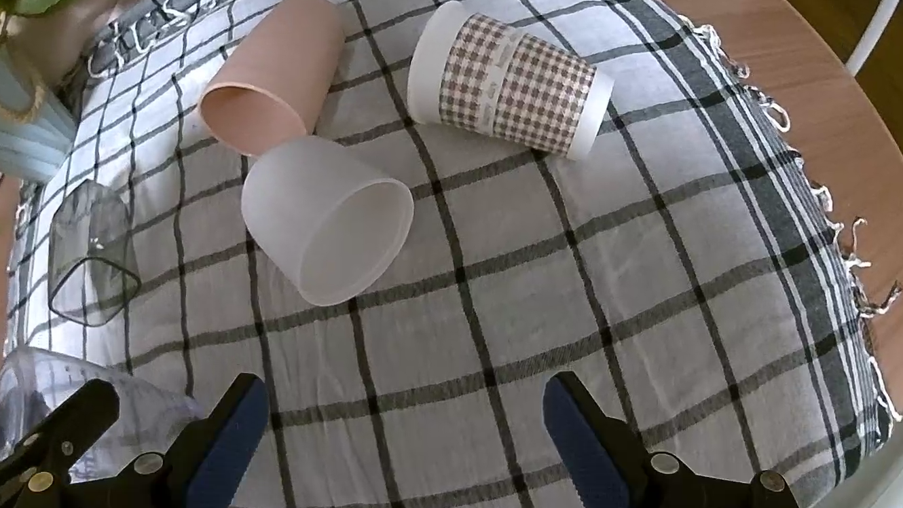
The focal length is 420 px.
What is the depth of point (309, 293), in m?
0.184
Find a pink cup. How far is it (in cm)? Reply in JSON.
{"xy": [269, 116], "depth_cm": 25.3}
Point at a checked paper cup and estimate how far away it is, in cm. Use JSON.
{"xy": [484, 76], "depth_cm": 17.8}
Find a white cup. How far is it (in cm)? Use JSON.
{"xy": [325, 214], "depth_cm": 16.0}
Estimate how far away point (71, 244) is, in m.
0.219
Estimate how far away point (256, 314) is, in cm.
22.7
